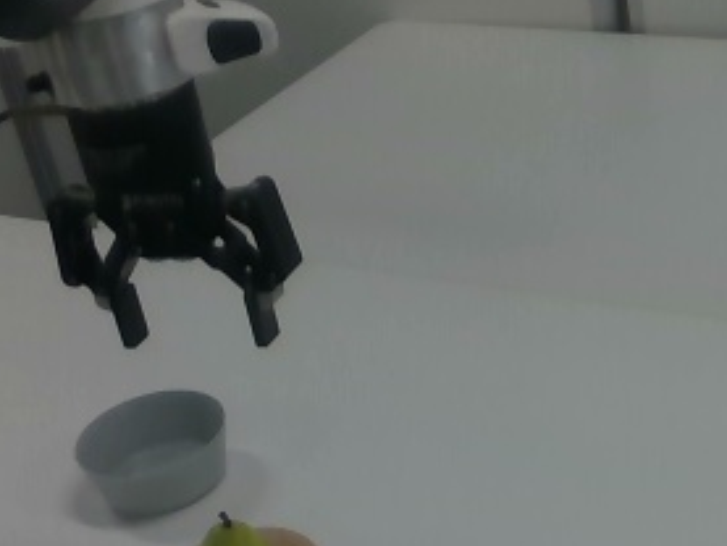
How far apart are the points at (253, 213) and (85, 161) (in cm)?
10.0
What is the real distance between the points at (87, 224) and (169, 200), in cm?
6.7
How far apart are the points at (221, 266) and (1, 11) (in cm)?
22.0
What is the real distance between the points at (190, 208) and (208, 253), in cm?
2.8
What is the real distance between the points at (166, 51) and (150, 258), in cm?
13.9
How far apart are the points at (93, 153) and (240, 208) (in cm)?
8.8
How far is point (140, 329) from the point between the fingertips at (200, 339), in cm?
4.3
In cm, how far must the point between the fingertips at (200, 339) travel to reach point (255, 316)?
5.5
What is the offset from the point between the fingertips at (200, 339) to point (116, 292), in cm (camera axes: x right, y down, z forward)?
-5.0, -2.9, -1.1
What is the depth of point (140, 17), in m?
0.875
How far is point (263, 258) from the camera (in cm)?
94.9
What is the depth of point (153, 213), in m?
0.954
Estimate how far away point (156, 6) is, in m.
0.881
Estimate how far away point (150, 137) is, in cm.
90.8
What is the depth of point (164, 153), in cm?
91.4
